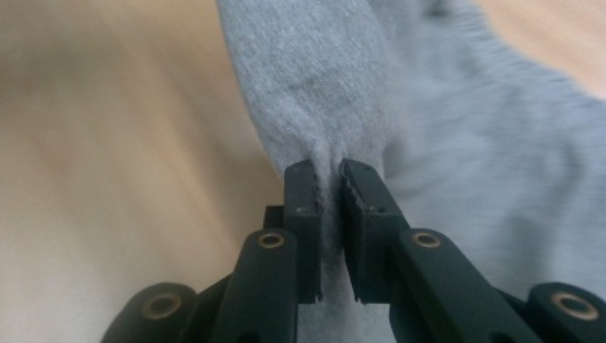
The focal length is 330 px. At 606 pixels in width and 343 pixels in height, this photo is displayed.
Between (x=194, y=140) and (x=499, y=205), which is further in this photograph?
(x=194, y=140)

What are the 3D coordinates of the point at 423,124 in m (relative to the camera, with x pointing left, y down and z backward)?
(-0.084, -0.033, -0.229)

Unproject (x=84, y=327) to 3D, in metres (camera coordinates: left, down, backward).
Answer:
(0.120, 0.086, -0.178)

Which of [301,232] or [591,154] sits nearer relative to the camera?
[301,232]

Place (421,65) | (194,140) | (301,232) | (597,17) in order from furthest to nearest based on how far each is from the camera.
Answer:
(597,17) > (421,65) > (194,140) > (301,232)

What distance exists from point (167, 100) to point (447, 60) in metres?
0.215

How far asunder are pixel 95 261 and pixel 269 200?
110 millimetres

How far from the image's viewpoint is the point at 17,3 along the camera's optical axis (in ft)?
0.927

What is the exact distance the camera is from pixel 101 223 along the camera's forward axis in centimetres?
20.2

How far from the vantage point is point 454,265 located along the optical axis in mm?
61

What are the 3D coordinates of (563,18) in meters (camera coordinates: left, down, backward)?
(-0.226, -0.133, -0.284)

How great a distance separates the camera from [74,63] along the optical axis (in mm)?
255

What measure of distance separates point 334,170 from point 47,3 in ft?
1.104

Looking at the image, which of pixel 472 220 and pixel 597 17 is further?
pixel 597 17

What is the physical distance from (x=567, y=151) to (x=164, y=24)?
316mm

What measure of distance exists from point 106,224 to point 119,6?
201mm

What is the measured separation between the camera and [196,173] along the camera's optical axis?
0.713ft

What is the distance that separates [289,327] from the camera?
0.049 m

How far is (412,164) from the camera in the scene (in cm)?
21.6

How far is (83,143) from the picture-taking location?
0.225 meters

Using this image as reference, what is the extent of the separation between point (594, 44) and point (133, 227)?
15.02 inches

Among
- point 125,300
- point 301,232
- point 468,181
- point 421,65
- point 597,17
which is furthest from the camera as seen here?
point 597,17

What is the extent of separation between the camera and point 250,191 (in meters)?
0.213
